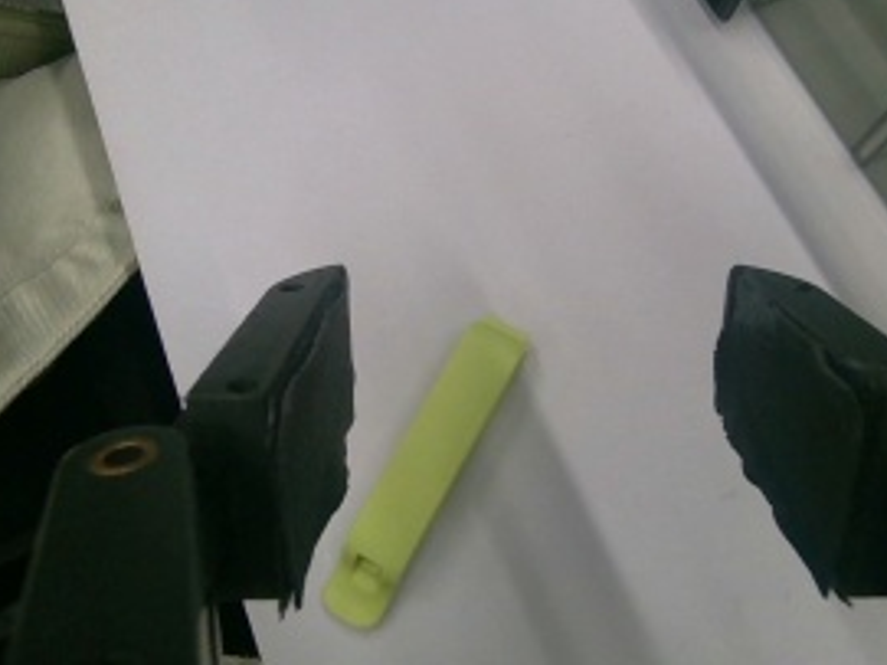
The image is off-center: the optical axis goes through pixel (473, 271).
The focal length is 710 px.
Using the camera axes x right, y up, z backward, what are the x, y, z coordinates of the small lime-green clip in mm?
(-9, -39, -141)
